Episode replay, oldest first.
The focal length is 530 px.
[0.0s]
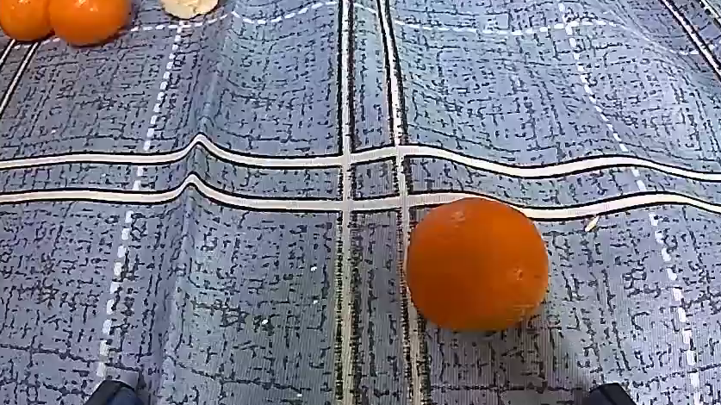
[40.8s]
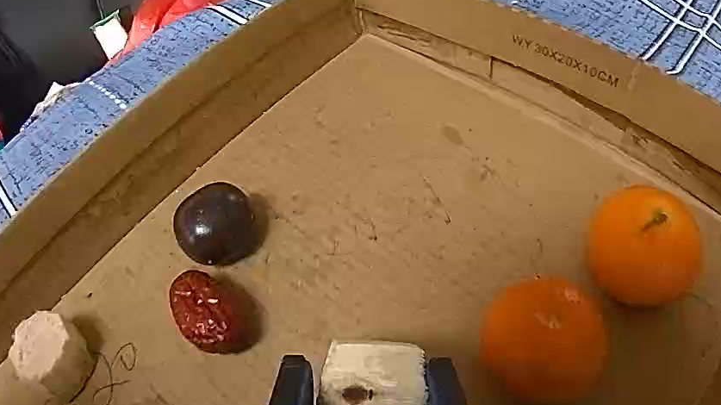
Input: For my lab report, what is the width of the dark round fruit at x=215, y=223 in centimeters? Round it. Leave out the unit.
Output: 3
